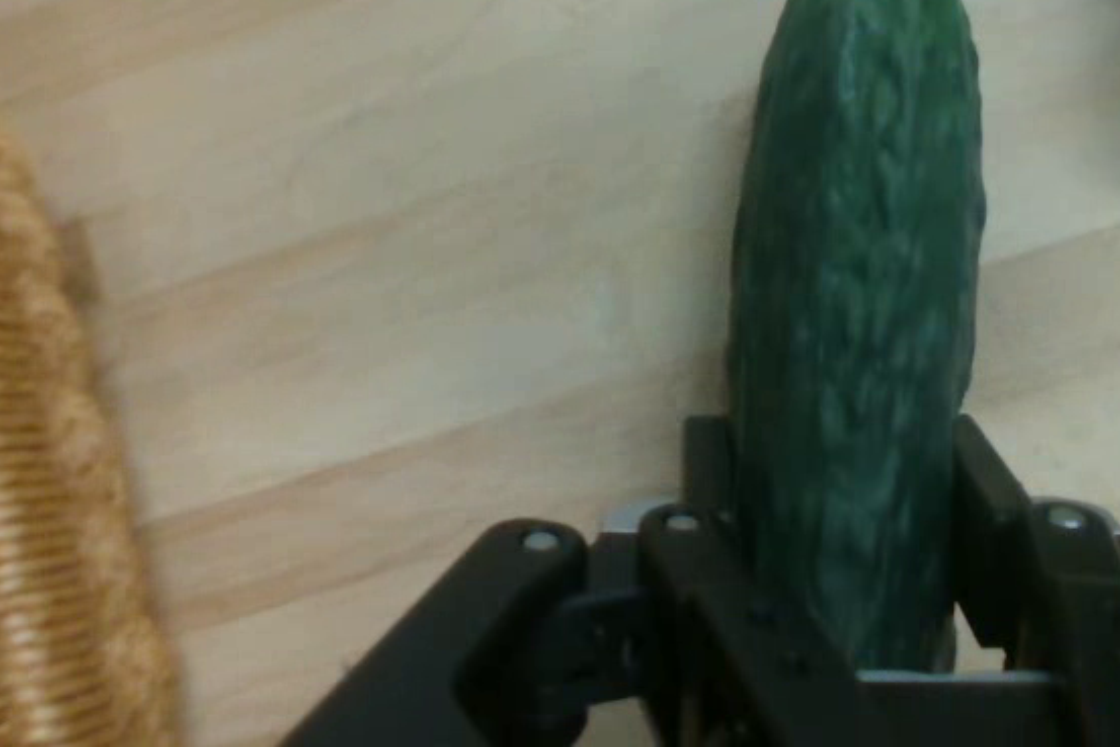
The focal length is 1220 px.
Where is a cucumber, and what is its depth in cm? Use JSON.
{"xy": [861, 300], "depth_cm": 15.3}
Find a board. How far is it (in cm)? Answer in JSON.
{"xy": [385, 219], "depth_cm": 25.0}
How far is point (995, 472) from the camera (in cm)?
15.8
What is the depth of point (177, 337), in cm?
25.5
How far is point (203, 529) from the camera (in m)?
0.251
